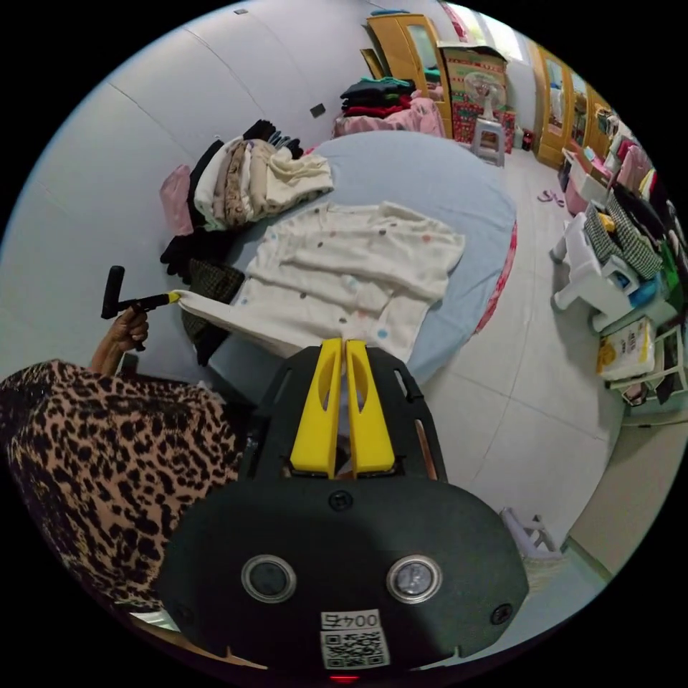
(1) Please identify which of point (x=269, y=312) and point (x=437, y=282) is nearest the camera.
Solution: point (x=437, y=282)
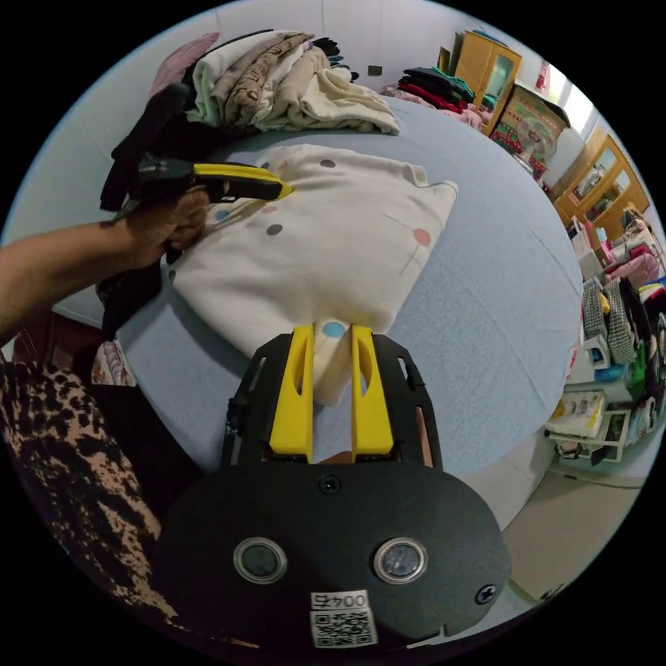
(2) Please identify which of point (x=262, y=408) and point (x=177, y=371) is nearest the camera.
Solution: point (x=262, y=408)
